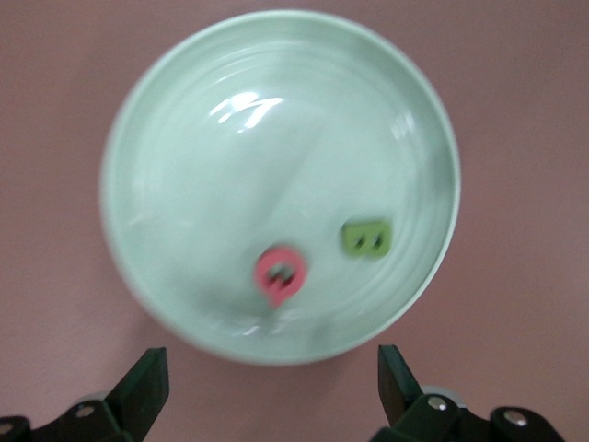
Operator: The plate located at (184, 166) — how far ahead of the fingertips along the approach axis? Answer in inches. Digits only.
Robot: 2.1
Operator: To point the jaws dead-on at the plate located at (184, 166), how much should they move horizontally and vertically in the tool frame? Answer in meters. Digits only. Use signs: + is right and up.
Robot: -0.054, 0.087
